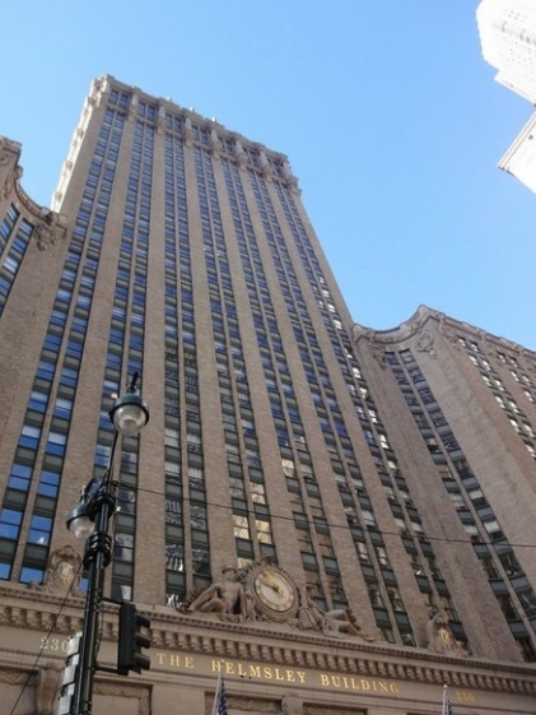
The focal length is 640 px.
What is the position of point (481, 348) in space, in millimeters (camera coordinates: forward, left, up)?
(70586, -23340, 1011)

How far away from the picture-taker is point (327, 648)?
31.7 metres

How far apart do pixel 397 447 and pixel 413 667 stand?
2202 cm

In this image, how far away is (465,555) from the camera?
45.9 meters

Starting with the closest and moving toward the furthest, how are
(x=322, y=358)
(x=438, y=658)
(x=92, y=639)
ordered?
(x=92, y=639) → (x=438, y=658) → (x=322, y=358)

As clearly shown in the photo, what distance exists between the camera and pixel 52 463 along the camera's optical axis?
34.6m

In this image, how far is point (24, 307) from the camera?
4420 centimetres

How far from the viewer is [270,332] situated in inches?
2298

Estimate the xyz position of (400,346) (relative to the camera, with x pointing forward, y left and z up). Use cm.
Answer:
(6967, -1431, 127)

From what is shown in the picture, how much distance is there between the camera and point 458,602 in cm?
4139

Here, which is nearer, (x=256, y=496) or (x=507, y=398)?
(x=256, y=496)

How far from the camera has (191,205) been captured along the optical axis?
73.3 metres

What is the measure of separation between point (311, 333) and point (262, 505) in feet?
84.2

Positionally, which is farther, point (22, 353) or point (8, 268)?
point (8, 268)

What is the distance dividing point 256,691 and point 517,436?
115 feet

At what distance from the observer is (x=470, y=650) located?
3838cm

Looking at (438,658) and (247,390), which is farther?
(247,390)

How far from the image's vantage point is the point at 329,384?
183 feet

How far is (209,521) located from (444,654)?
14434 millimetres

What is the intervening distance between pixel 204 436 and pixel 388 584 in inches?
572

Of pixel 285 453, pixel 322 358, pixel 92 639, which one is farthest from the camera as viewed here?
pixel 322 358

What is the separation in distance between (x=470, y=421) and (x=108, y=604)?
126 ft

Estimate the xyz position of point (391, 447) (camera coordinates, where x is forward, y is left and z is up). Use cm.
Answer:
(5329, -1015, -742)
